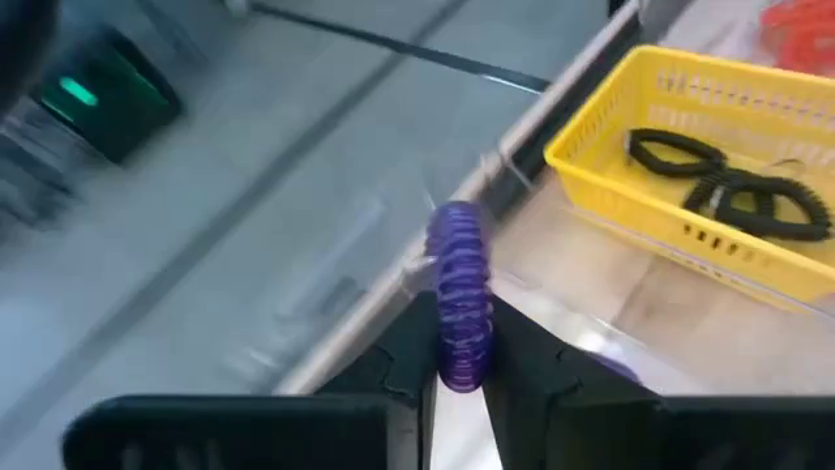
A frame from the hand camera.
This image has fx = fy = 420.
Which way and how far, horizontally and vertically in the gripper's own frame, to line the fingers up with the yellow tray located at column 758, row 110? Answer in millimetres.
189 mm to the right, 43 mm up.
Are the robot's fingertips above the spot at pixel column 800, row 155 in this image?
No.
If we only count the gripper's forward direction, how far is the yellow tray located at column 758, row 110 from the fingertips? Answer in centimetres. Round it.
Roughly 16 cm.
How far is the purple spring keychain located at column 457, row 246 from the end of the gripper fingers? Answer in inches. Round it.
Roughly 1 in.
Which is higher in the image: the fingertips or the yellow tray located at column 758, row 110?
The yellow tray located at column 758, row 110.
